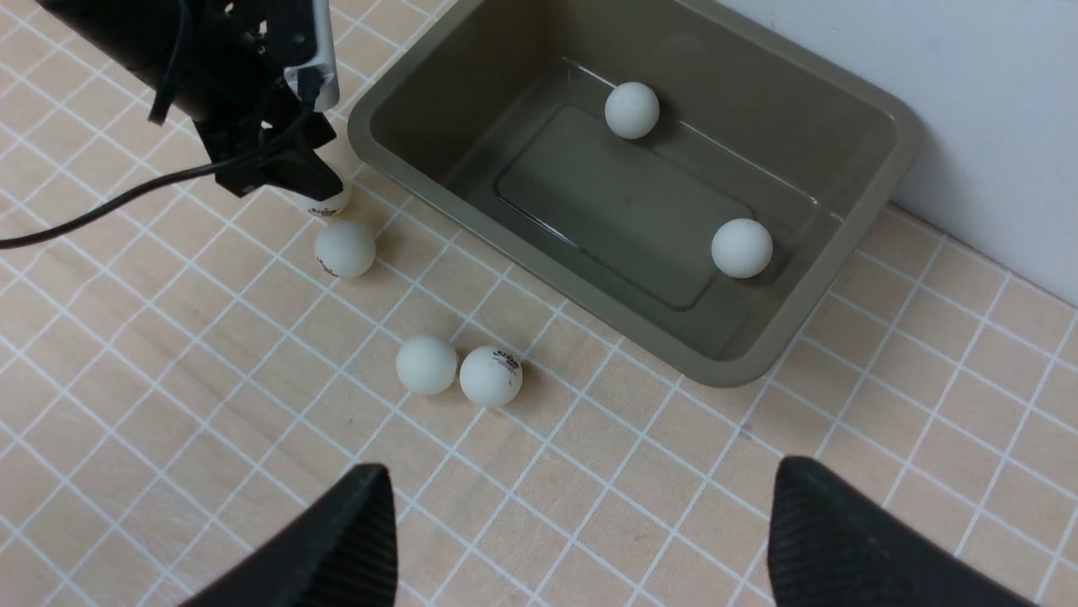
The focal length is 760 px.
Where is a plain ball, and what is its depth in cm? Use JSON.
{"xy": [346, 241], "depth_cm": 51.4}
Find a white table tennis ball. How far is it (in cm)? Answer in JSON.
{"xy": [492, 376], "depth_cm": 47.3}
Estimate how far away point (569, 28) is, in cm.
59.2
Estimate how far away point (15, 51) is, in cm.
63.4
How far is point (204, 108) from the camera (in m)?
0.44
